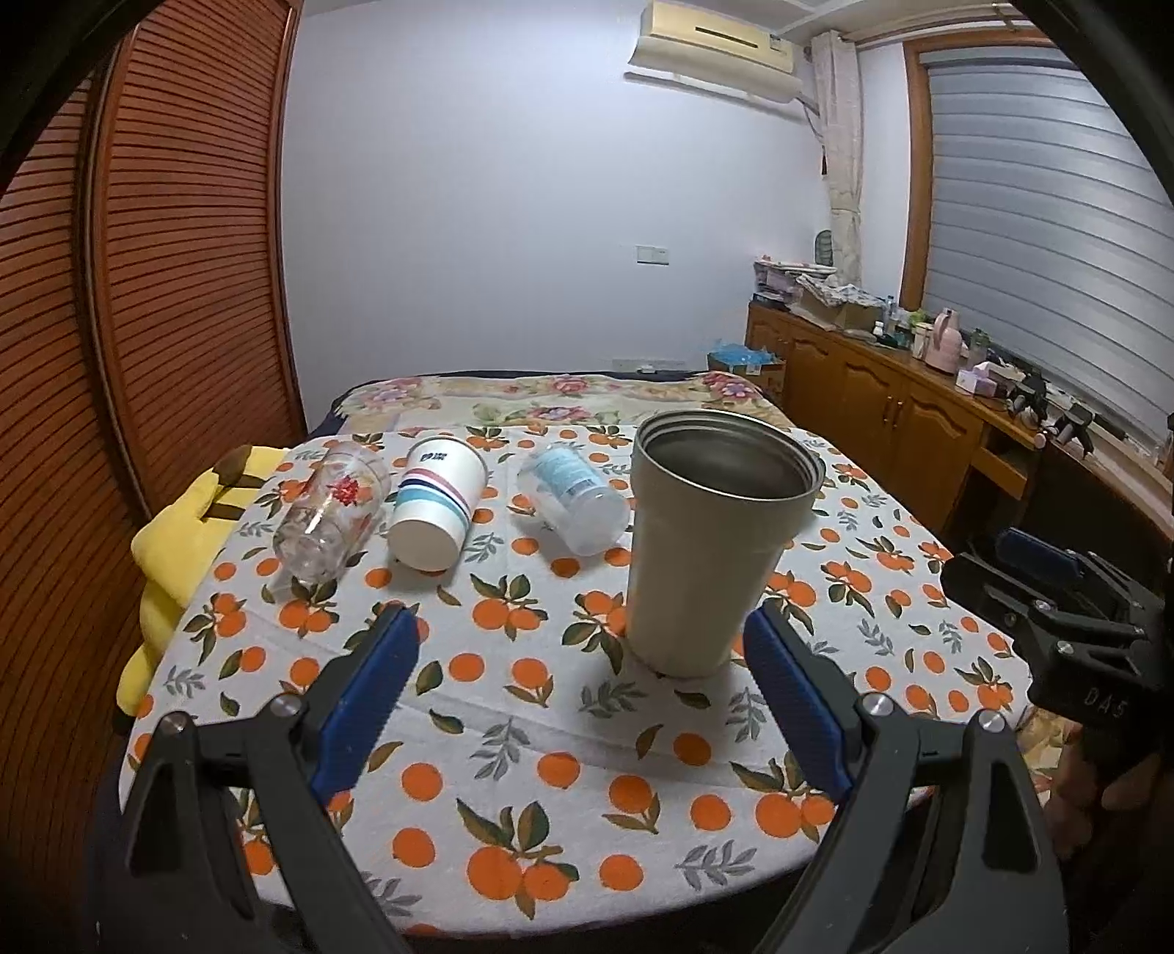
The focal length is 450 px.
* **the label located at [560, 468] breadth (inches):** 1.4
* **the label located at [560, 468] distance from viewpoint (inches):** 13.2
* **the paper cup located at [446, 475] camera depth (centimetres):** 31.0
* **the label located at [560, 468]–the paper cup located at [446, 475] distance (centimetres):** 8.4
